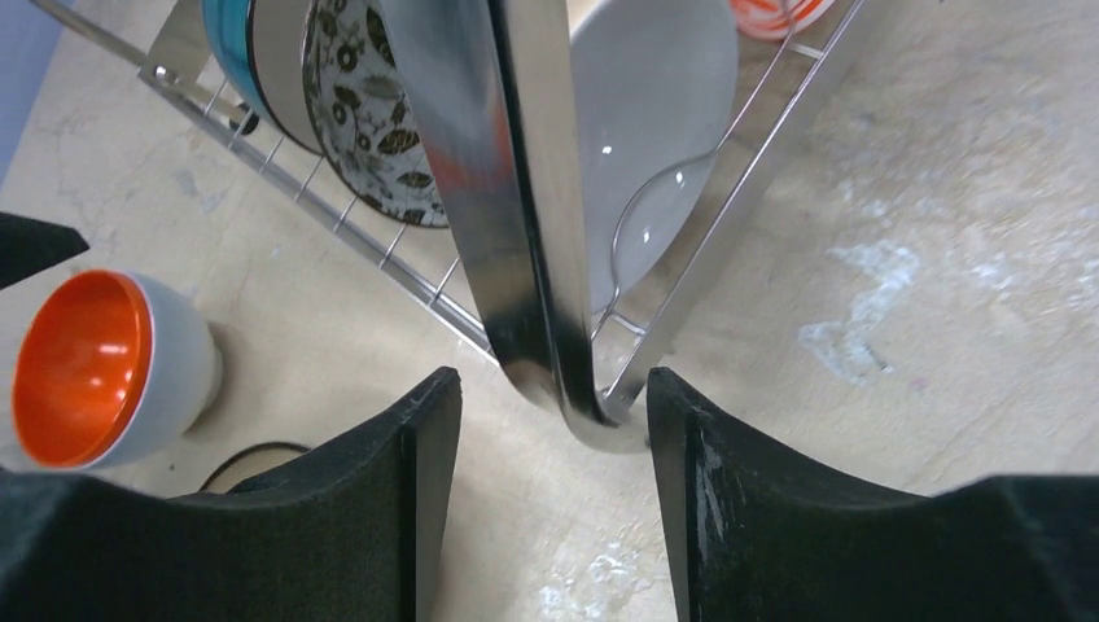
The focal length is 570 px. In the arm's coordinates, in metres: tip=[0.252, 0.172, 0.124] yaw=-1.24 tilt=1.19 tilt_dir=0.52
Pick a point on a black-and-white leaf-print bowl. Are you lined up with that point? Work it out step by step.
Black-and-white leaf-print bowl: pixel (363, 118)
Spot straight below the gripper: (553, 377)
Gap right in the image ≈ -0.084 m
Gap up in the image ≈ 0.106 m
Image right, in the arm's axes = (cos(yaw), sin(yaw)) = (cos(-1.24), sin(-1.24)) = (0.325, -0.946)
Image up, in the arm's axes = (-sin(yaw), cos(yaw)) = (0.946, 0.325)
Move = gap right × image right + gap up × image up = -0.084 × (0.325, -0.946) + 0.106 × (0.946, 0.325) = (0.073, 0.114) m
Goal = tip + move = (0.252, 0.172) + (0.073, 0.114) = (0.325, 0.286) m
Distance to move = √(0.073² + 0.114²) = 0.135 m
Lined up (within 0.02 m)? 0.135 ≥ 0.02, so no
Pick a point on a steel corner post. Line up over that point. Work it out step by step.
Steel corner post: pixel (519, 195)
Spot straight below the gripper: (553, 377)
Gap right in the image ≈ 0.022 m, ignoring height (the point only appears left of the landing spot because of the viewpoint)
Gap up in the image ≈ 0.021 m
Image right, in the arm's axes = (cos(yaw), sin(yaw)) = (cos(-1.24), sin(-1.24)) = (0.325, -0.946)
Image up, in the arm's axes = (-sin(yaw), cos(yaw)) = (0.946, 0.325)
Move = gap right × image right + gap up × image up = 0.022 × (0.325, -0.946) + 0.021 × (0.946, 0.325) = (0.027, -0.014) m
Goal = tip + move = (0.252, 0.172) + (0.027, -0.014) = (0.279, 0.158) m
Distance to move = √(0.027² + (-0.014)²) = 0.030 m
Lined up to begin with (within 0.02 m)? 0.030 ≥ 0.02, so no
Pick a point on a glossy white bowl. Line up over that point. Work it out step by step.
Glossy white bowl: pixel (648, 143)
Spot straight below the gripper: (553, 377)
Gap right in the image ≈ 0.019 m
Gap up in the image ≈ 0.088 m
Image right, in the arm's axes = (cos(yaw), sin(yaw)) = (cos(-1.24), sin(-1.24)) = (0.325, -0.946)
Image up, in the arm's axes = (-sin(yaw), cos(yaw)) = (0.946, 0.325)
Move = gap right × image right + gap up × image up = 0.019 × (0.325, -0.946) + 0.088 × (0.946, 0.325) = (0.089, 0.011) m
Goal = tip + move = (0.252, 0.172) + (0.089, 0.011) = (0.341, 0.183) m
Distance to move = √(0.089² + 0.011²) = 0.090 m
Lined up to begin with (within 0.02 m)? 0.090 ≥ 0.02, so no
